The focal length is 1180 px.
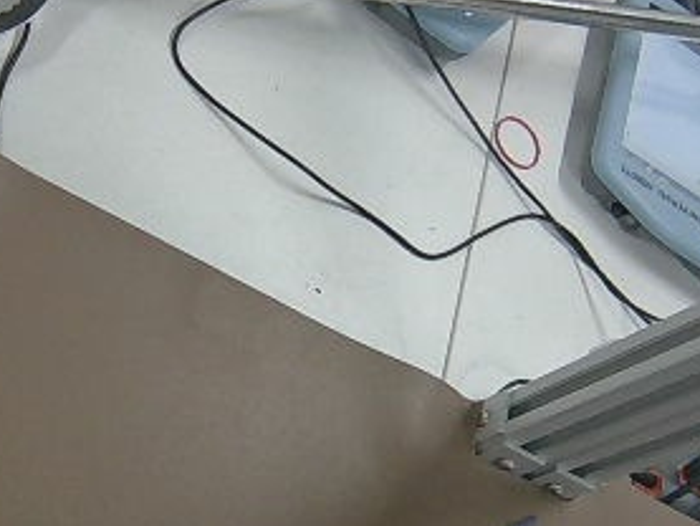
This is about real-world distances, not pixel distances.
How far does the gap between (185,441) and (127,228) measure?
0.106 meters

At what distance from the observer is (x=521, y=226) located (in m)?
0.863

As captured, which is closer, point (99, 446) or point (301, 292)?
point (99, 446)

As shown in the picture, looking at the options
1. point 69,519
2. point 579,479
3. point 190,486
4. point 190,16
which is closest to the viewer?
point 69,519

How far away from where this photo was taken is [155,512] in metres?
0.505

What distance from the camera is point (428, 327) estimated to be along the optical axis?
77.8cm

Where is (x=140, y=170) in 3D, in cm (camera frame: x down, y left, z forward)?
(-5.6, 12.6, 70.6)

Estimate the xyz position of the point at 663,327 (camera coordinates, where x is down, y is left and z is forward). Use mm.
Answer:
(29, -135, 530)

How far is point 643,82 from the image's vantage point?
958 millimetres

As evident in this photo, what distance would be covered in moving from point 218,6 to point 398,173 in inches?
6.44

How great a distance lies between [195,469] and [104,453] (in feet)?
0.145

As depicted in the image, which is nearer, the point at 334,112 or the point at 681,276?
the point at 334,112

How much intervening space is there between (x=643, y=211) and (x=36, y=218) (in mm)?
507

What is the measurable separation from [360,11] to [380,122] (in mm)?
89

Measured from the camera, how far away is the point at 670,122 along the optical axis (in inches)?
37.72

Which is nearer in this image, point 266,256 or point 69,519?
point 69,519

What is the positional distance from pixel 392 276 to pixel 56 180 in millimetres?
231

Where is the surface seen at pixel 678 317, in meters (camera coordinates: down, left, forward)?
(0.024, -0.140, 0.525)

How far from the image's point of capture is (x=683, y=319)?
0.521 meters

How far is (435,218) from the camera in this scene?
32.34 inches

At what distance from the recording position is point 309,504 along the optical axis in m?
0.549

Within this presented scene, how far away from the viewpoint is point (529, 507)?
0.618 meters

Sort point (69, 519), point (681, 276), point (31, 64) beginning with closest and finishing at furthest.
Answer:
point (69, 519) < point (31, 64) < point (681, 276)
